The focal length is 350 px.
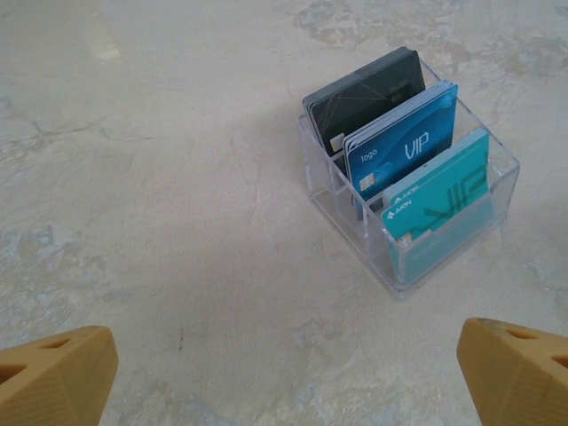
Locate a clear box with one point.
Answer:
[351,240]

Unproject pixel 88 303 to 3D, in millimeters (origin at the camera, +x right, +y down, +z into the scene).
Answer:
(-127, 61, 226)

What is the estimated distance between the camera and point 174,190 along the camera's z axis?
26.6cm

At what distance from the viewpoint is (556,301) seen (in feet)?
0.714

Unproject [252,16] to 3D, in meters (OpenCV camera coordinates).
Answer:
(-0.030, -0.208, 0.368)

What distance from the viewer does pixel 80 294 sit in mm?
229

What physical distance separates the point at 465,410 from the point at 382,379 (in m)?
0.047

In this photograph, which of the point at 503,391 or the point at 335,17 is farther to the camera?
the point at 335,17

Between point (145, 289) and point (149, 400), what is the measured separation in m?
0.067

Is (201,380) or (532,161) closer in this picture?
(201,380)

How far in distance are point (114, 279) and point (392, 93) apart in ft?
0.722

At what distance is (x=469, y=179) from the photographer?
0.218 metres

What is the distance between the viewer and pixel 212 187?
266mm

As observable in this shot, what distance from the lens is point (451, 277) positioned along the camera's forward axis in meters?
0.227

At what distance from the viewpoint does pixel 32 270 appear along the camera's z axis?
0.782ft

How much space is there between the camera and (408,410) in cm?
19.2

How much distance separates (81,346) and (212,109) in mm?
255
